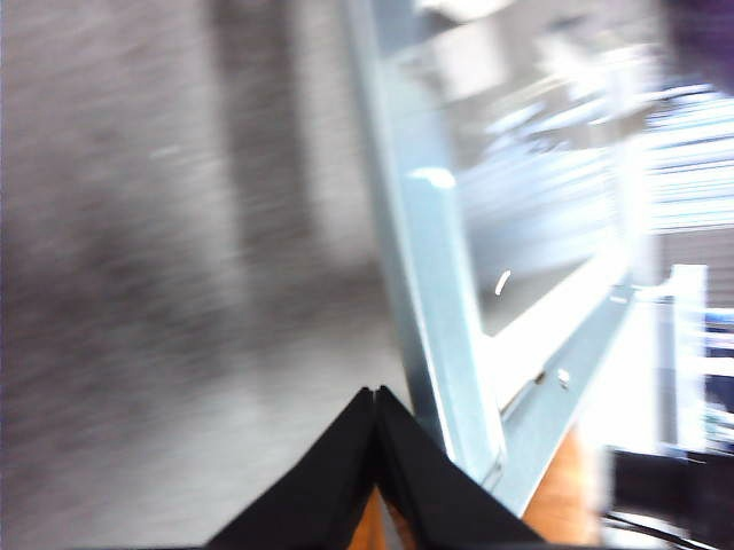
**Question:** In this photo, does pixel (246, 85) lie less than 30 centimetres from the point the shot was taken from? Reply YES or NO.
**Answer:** YES

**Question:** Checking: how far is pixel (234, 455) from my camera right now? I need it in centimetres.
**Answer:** approx. 14.2 centimetres

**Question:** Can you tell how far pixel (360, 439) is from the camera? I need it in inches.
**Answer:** approx. 3.8 inches

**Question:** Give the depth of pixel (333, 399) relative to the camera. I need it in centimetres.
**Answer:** approx. 18.0 centimetres

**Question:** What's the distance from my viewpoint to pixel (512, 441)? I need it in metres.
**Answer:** approx. 0.178 metres

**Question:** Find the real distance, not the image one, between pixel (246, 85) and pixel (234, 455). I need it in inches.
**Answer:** approx. 4.1 inches

